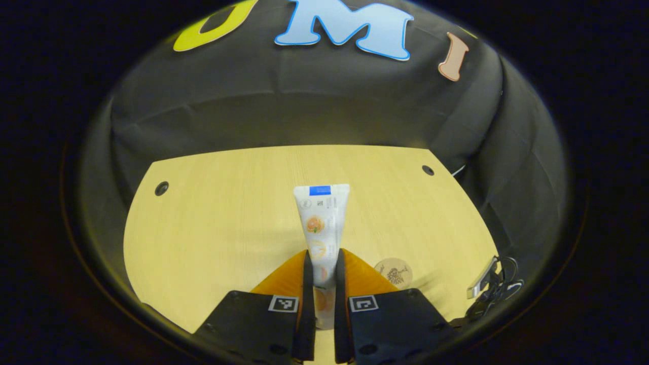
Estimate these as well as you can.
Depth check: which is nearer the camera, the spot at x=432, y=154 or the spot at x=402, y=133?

The spot at x=402, y=133

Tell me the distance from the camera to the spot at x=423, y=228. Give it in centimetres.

34.6 centimeters

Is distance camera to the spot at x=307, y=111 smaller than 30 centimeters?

No

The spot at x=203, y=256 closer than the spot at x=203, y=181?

Yes

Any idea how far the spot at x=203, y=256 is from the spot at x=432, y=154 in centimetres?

92.4 centimeters

